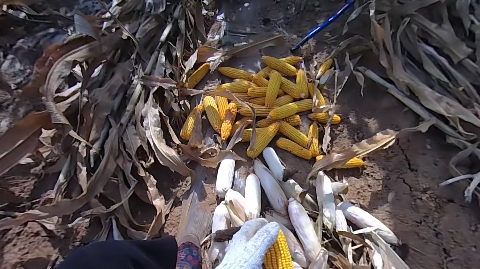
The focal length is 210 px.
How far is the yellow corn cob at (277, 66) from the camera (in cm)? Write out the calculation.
Endpoints: (261, 57), (296, 74)
Real size ≈ 20.7 cm
Size in the image = √((296 − 261)² + (74 − 57)²) = 39 px
Depth = focal length × real size / size in the image = 210 × 20.7 / 39 = 111.5 cm
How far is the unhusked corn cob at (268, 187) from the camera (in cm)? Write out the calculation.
Endpoints: (257, 158), (285, 215)
Real size ≈ 24.2 cm
Size in the image = √((285 − 257)² + (215 − 158)²) = 64 px
Depth = focal length × real size / size in the image = 210 × 24.2 / 64 = 79.4 cm
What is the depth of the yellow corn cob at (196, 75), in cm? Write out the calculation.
Endpoints: (209, 63), (186, 87)
Real size ≈ 17.7 cm
Size in the image = √((209 − 186)² + (87 − 63)²) = 33 px
Depth = focal length × real size / size in the image = 210 × 17.7 / 33 = 112.6 cm
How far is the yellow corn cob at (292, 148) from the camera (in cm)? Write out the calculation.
Endpoints: (277, 140), (312, 156)
Real size ≈ 16.3 cm
Size in the image = √((312 − 277)² + (156 − 140)²) = 38 px
Depth = focal length × real size / size in the image = 210 × 16.3 / 38 = 90.1 cm
